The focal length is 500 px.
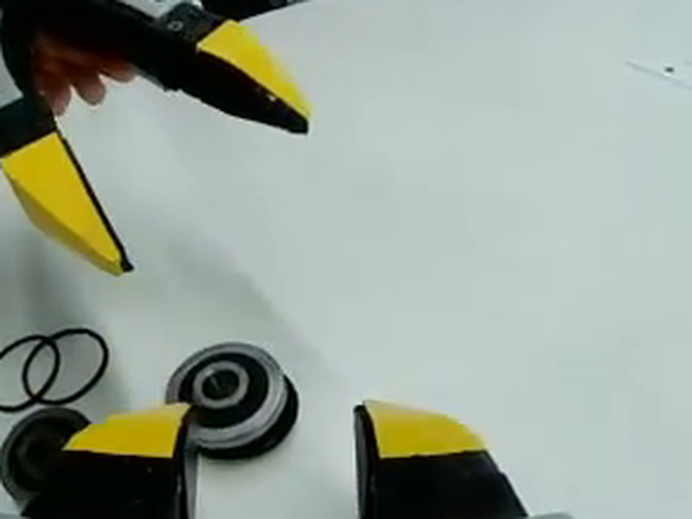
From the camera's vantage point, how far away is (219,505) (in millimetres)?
144

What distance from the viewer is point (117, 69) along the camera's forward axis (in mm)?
189

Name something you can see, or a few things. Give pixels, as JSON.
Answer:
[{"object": "rings", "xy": [46, 363]}]

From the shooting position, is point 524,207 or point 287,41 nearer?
point 524,207

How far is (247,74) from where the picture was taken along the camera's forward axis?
0.15m

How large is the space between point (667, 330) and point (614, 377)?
0.116 feet

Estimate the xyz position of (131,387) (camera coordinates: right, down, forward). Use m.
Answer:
(-0.082, 0.054, 0.182)

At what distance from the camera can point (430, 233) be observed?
0.24 metres

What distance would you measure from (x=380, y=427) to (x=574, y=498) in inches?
3.24

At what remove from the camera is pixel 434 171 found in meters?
0.28

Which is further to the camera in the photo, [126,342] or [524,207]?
[524,207]

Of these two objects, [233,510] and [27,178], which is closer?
[27,178]

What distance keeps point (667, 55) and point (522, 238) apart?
1.038 ft

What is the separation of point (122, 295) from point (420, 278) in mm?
138

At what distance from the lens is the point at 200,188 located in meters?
0.29

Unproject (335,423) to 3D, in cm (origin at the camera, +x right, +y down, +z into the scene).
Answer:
(-0.2, 5.6, 16.7)

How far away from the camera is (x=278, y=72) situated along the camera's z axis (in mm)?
154

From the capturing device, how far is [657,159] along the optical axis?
10.14 inches
